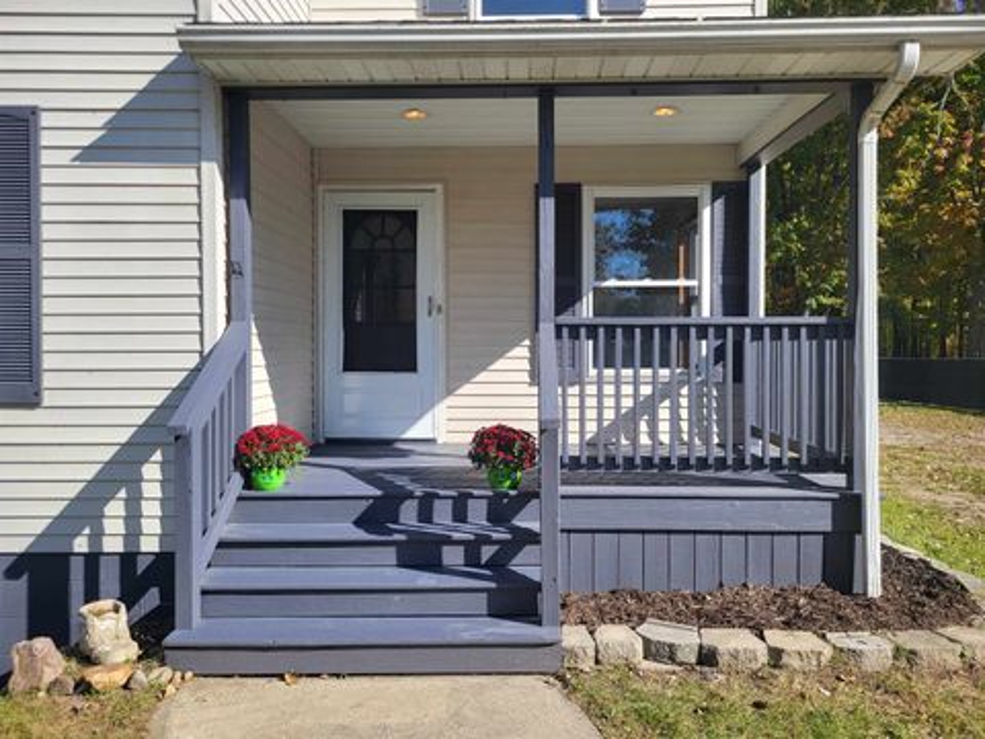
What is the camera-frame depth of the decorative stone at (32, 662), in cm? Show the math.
Edge pixels: (10, 665), (66, 665)
True size across the view: about 24.6 cm
Apparent size = 66 - 10 = 56 px
Focal length: about 830 px
Depth = focal length * true size / apparent size = 830 * 24.6 / 56 = 364.6 cm
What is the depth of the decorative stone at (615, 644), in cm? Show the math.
Edge pixels: (595, 644), (642, 644)
True size across the view: about 21.7 cm
Apparent size = 642 - 595 = 47 px
Depth = focal length * true size / apparent size = 830 * 21.7 / 47 = 383.2 cm
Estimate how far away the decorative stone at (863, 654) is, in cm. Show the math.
Edge pixels: (830, 644), (893, 644)
True size across the view: about 28.5 cm
Apparent size = 893 - 830 = 63 px
Depth = focal length * true size / apparent size = 830 * 28.5 / 63 = 375.5 cm
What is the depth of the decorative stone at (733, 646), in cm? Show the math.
Edge pixels: (700, 648), (767, 648)
True size across the view: about 30.3 cm
Apparent size = 767 - 700 = 67 px
Depth = focal length * true size / apparent size = 830 * 30.3 / 67 = 375.4 cm
